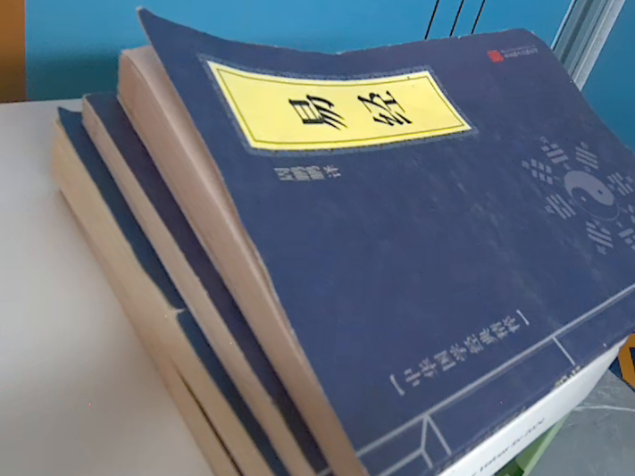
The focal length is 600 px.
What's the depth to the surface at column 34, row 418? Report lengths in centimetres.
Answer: About 15.6 centimetres.
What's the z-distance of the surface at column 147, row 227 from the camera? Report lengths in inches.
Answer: Roughly 6.5 inches from the viewpoint.
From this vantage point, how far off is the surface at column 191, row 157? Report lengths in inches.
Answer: Depth: 6.4 inches.
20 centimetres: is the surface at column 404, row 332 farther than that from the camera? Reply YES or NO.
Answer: NO
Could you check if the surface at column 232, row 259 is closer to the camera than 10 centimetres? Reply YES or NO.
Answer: NO
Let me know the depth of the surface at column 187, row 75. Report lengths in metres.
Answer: Roughly 0.169 metres from the viewpoint.
